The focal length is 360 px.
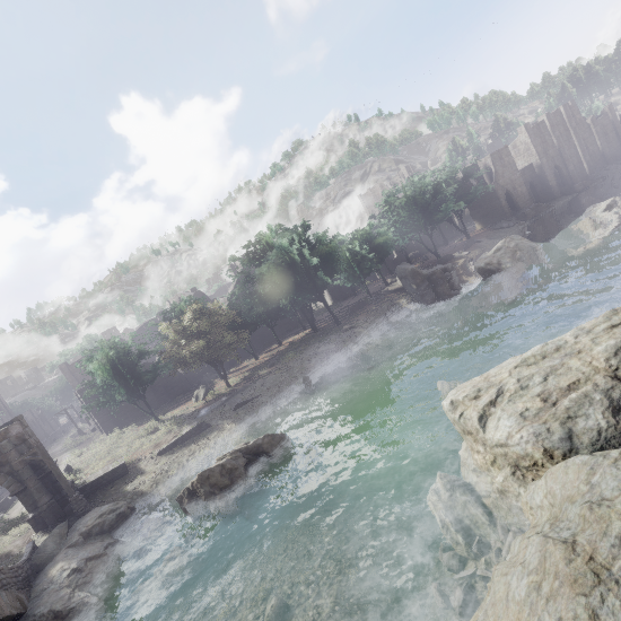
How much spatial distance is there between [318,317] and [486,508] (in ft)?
137

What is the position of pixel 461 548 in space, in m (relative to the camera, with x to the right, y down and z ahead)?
(3.96, 6.29, 9.50)

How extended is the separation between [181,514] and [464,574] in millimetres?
14810

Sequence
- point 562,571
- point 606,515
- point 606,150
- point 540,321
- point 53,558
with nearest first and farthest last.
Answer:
point 562,571
point 606,515
point 53,558
point 540,321
point 606,150

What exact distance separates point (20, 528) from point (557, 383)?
1143 inches

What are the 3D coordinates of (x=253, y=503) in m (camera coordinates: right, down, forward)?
(-2.64, 8.88, 16.30)

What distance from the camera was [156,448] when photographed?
25.4 meters

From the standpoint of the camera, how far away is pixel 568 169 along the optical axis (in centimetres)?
6095

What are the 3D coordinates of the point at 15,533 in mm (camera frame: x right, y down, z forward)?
(-17829, 13487, 20866)

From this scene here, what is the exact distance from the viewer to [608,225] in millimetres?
36486

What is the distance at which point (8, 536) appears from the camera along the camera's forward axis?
2068 centimetres

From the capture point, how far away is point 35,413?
76.2m

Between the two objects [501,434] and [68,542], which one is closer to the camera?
[501,434]

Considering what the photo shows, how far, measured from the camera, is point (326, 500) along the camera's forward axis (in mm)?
14457

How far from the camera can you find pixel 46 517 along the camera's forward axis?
66.8ft

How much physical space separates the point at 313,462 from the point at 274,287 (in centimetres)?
2372

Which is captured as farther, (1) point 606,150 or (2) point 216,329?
(1) point 606,150

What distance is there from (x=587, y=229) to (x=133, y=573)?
4291 cm

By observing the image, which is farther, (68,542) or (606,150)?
(606,150)

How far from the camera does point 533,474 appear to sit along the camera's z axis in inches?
350

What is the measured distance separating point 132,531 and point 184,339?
15.6 meters

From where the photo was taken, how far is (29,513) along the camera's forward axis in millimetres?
20328

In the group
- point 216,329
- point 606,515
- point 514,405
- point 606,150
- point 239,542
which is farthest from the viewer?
point 606,150
